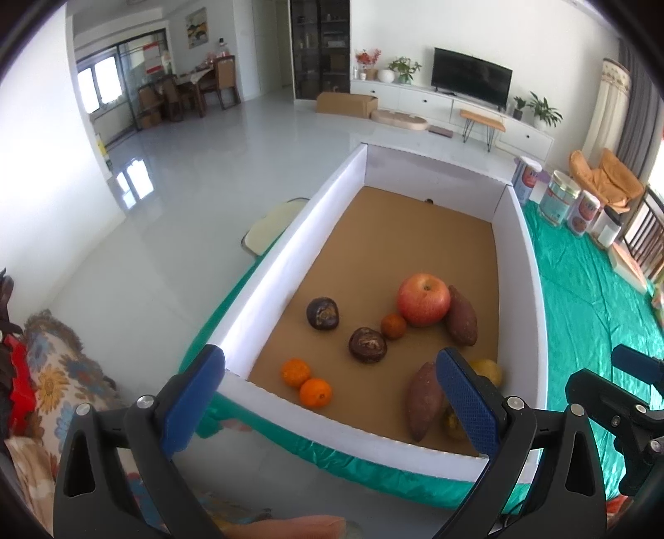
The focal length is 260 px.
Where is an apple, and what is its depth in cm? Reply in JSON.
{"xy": [423, 296], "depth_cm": 27.9}
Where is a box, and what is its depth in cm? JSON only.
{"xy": [356, 105], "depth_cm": 226.1}
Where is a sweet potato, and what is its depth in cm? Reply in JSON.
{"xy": [462, 319], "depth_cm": 27.7}
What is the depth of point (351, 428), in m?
0.153
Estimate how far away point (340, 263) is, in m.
0.377
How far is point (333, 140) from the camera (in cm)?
199.3
